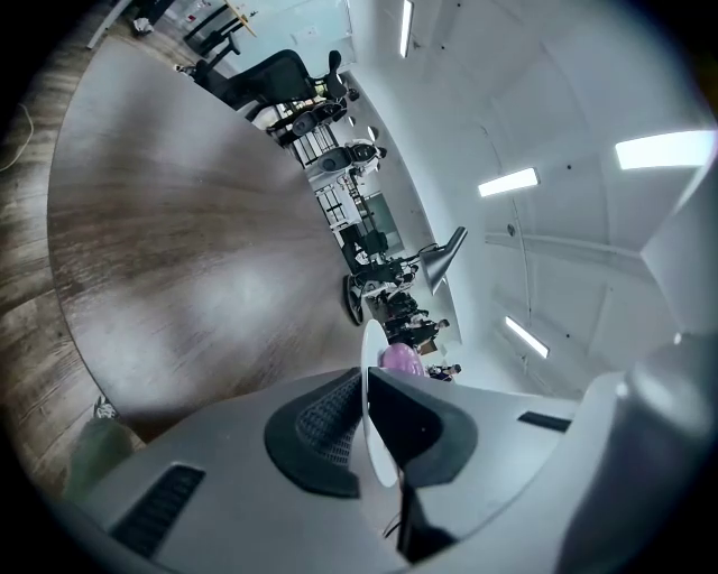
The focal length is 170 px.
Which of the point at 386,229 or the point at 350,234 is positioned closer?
the point at 350,234

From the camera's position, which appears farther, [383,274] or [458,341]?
[458,341]

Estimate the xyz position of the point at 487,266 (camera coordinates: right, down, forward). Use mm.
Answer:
(3165, -516, 3669)

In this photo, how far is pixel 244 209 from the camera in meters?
0.234

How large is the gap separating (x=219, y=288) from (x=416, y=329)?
417.0 centimetres

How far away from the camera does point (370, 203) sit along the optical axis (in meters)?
4.435

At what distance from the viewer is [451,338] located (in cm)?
469.2

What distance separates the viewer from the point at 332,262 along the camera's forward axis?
60.3cm

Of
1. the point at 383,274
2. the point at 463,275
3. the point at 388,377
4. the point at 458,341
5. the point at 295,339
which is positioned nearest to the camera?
the point at 388,377

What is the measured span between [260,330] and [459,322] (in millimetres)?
5155

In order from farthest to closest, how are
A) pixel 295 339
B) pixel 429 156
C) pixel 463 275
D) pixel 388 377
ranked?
pixel 463 275, pixel 429 156, pixel 295 339, pixel 388 377

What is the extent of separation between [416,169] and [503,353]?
509.7 cm

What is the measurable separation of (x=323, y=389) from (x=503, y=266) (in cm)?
455.3

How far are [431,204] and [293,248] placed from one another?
3.955 meters

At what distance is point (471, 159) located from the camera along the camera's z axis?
2568 millimetres

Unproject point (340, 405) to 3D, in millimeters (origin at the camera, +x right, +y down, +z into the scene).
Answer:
(-11, 64, 80)

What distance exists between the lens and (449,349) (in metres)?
4.546

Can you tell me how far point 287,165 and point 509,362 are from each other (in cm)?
549.0

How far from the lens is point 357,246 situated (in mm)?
3160

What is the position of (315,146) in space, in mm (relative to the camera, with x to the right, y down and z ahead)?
(-1066, -3324, 3261)

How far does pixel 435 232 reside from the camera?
366.2 cm

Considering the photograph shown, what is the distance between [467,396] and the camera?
63 millimetres

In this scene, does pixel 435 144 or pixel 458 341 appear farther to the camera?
pixel 458 341
